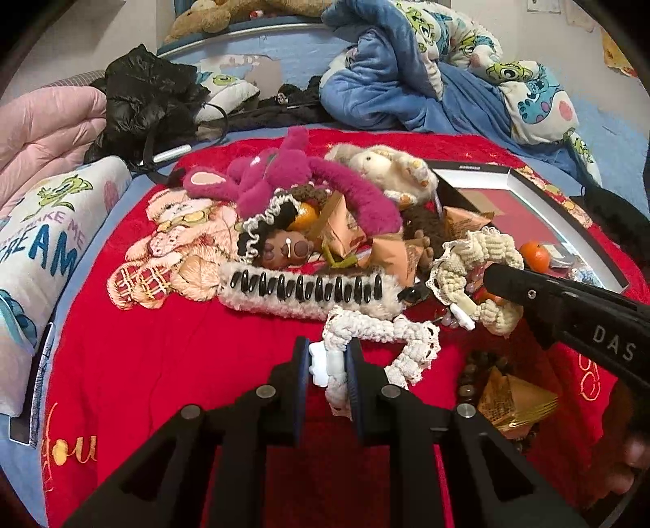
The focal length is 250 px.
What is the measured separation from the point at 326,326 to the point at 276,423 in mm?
63

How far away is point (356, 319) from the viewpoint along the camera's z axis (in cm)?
12.8

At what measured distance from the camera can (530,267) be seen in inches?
7.16

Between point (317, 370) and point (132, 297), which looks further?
point (132, 297)

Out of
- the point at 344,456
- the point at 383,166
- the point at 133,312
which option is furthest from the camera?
the point at 383,166

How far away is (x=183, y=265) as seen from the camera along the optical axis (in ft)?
0.675

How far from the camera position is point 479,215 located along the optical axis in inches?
8.21

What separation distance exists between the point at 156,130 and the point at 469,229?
80.0 cm

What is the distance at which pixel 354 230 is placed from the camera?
20.7 centimetres

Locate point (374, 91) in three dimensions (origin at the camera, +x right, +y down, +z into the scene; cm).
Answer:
(14.7, -57.2, 58.8)

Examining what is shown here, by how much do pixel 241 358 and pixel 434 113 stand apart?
0.862m

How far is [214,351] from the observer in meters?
0.152

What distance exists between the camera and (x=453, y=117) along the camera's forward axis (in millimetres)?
618

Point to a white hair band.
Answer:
(382, 337)

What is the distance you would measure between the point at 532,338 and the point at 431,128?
0.727 metres

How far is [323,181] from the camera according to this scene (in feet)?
0.866

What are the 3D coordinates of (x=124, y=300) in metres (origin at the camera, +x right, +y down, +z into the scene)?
(-0.190, 0.020, 0.177)

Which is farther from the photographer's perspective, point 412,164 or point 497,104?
point 497,104
